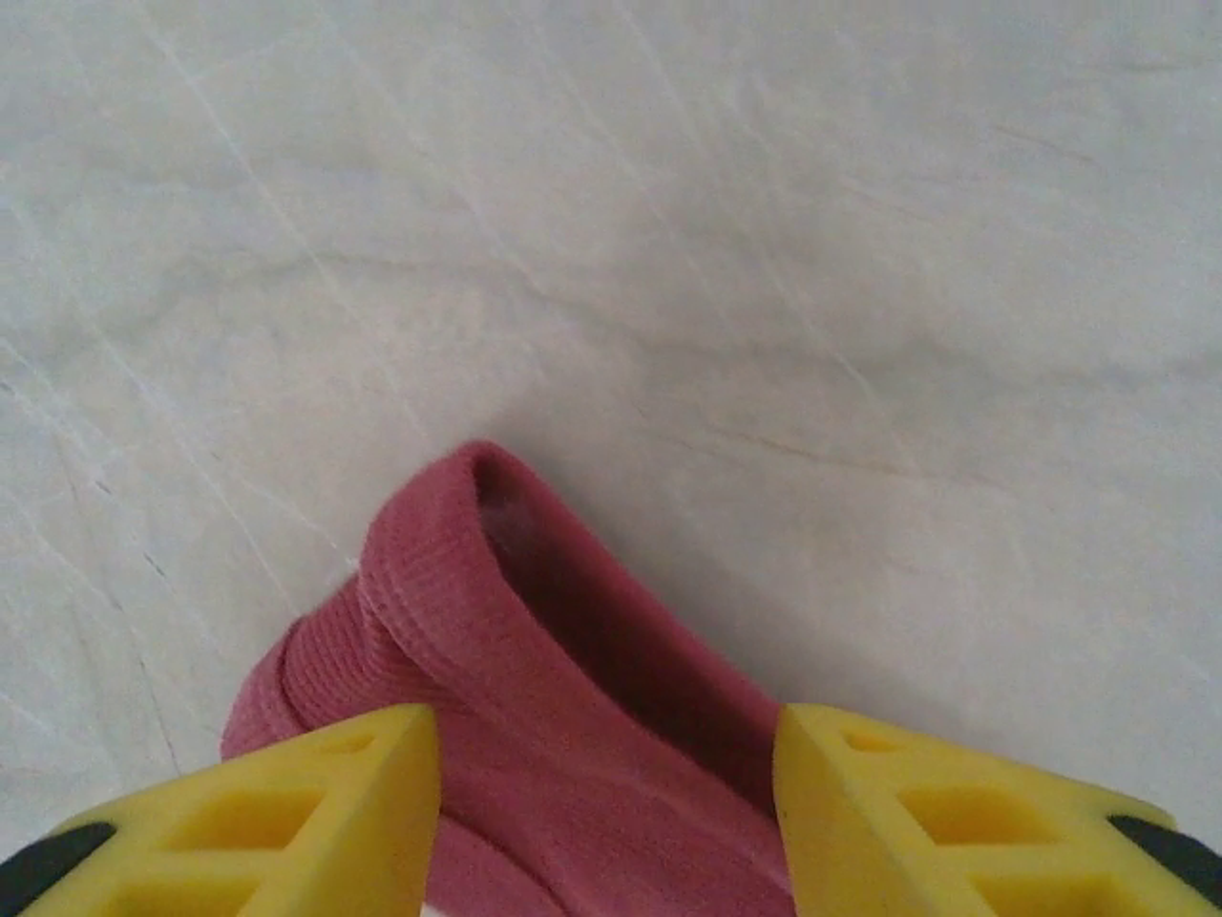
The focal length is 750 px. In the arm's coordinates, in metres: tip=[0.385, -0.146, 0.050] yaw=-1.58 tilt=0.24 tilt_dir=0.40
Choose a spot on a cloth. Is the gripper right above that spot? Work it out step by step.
Cloth: at (608, 749)
Spot straight below the gripper: (619, 657)
Gap right in the picture ≈ -0.001 m
Gap up in the picture ≈ -0.011 m
Picture right, in the arm's axes = (cos(yaw), sin(yaw)) = (cos(-1.58), sin(-1.58)) = (-0.009, -1.000)
Picture up, in the arm's axes = (-sin(yaw), cos(yaw)) = (1.000, -0.009)
Move = gap right × picture right + gap up × picture up = -0.001 × (-0.009, -1.000) + (-0.011) × (1.000, -0.009) = (-0.011, 0.001) m
New position = tip + move = (0.385, -0.146) + (-0.011, 0.001) = (0.374, -0.145) m
Length of the move = √((-0.011)² + 0.001²) = 0.011 m
Lined up (within 0.02 m)? 0.011 < 0.02, so yes
